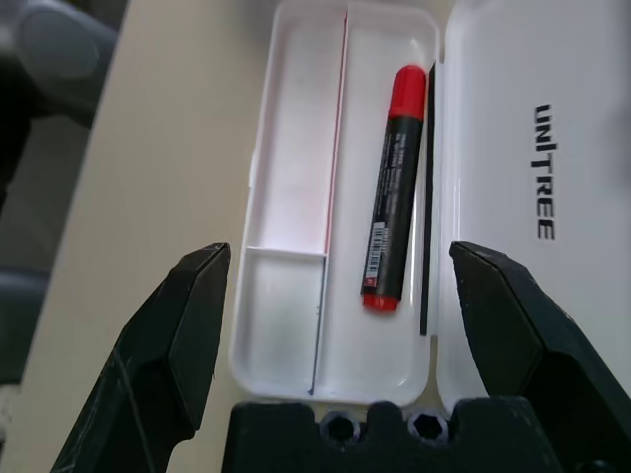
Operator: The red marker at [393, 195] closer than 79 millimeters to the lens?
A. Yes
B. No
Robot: B.
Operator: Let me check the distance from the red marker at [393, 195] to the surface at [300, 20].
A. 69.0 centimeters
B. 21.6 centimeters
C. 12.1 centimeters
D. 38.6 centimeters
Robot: C.
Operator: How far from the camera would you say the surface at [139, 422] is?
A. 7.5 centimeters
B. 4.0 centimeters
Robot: A.
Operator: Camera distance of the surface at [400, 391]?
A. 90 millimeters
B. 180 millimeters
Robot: B.
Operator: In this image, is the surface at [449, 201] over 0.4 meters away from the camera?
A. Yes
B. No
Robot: B.
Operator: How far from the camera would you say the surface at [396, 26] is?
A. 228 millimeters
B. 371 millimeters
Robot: A.
